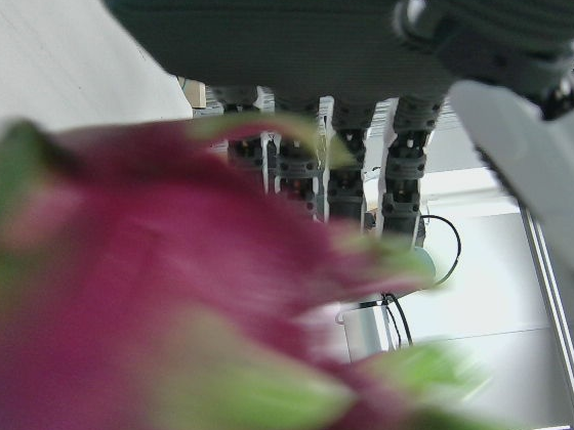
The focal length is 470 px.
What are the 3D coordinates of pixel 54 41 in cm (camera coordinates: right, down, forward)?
(-28.0, -21.0, 57.9)

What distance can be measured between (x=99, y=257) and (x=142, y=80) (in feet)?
2.762

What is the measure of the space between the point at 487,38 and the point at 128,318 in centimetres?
13.3

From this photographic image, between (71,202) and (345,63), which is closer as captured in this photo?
(345,63)

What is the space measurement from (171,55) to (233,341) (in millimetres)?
93

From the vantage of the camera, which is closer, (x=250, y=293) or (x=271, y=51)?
(x=271, y=51)

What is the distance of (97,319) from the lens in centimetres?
15.6

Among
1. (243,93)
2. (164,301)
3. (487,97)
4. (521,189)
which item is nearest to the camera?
(487,97)

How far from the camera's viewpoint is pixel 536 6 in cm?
7.3

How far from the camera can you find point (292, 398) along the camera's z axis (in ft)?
0.397

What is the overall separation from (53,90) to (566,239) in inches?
22.66

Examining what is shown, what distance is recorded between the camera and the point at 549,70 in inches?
3.31

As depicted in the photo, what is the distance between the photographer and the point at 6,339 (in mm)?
150

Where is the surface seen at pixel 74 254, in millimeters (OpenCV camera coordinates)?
(-75, 14, 169)

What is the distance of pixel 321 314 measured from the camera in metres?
0.156

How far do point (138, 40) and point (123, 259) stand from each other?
8.4cm

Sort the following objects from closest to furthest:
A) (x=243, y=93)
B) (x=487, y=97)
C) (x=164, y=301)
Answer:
1. (x=487, y=97)
2. (x=164, y=301)
3. (x=243, y=93)

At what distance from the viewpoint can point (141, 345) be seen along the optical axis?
15.5cm

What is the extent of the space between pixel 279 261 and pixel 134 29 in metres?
0.100

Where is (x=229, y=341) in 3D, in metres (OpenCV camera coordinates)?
(-0.019, 0.043, 0.160)

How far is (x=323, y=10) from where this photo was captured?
0.309 ft

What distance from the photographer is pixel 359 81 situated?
12.0 centimetres

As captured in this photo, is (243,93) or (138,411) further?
(243,93)
